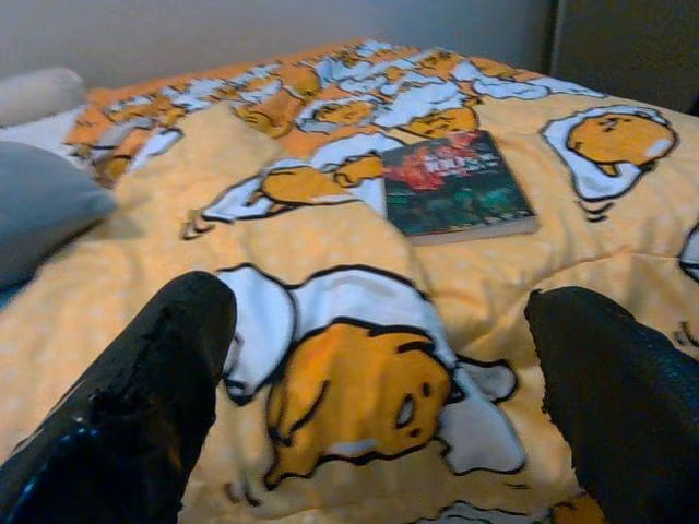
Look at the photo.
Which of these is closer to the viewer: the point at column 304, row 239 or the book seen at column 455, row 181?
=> The point at column 304, row 239 is in front.
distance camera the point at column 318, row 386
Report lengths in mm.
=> Estimated at 310 mm.
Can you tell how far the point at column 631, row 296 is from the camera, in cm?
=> 37.5 cm from the camera.
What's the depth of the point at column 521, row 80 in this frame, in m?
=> Approximately 0.745 m.
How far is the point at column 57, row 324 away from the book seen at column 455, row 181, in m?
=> My estimate is 0.403 m.
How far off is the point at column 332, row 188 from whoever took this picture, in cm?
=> That's 46.3 cm.
